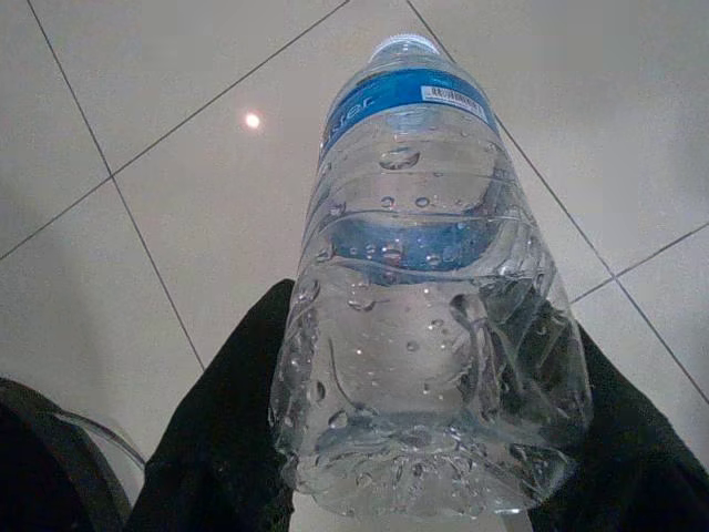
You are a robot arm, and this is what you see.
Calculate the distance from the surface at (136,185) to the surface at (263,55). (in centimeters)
29.8 cm.
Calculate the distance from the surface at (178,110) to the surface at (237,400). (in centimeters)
78.5 cm.
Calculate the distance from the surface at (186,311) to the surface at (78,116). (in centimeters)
42.4 cm.
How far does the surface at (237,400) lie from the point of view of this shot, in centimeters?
6.6 cm.
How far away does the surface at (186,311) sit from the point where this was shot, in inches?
27.6 in.
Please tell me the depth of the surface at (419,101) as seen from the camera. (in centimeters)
12.4 cm.
